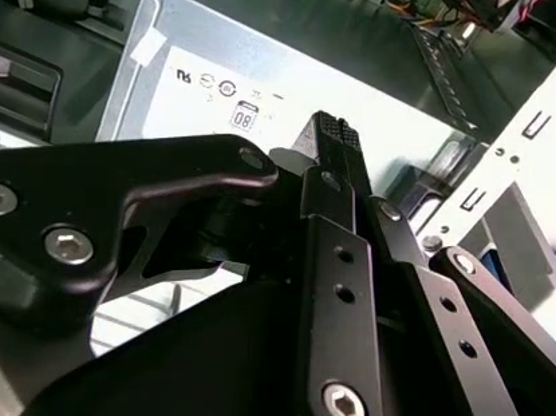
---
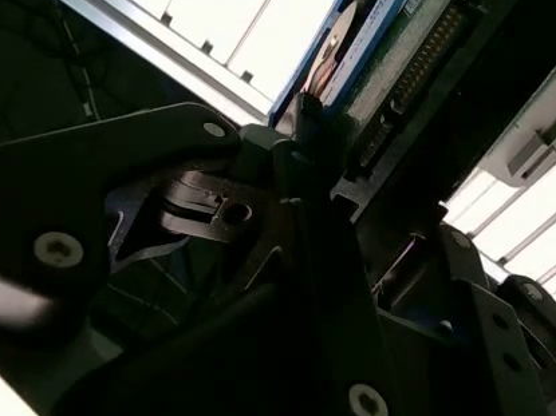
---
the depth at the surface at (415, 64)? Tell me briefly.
Roughly 0.11 metres from the viewpoint.
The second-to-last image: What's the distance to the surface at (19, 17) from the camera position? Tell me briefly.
About 0.33 metres from the camera.
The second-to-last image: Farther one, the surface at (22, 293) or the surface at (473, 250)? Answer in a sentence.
The surface at (473, 250) is the more distant one.
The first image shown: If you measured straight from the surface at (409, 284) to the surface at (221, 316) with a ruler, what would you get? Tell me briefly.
~0.04 metres
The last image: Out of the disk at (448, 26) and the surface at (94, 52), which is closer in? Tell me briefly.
The disk at (448, 26), I think.
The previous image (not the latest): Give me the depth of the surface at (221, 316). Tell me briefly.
Somewhere near 0.08 metres.
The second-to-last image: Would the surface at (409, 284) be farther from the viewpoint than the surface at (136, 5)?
No.
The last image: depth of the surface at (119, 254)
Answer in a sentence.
I'd estimate 0.10 metres.
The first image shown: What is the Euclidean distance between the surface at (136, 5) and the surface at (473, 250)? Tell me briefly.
Looks like 0.29 metres.
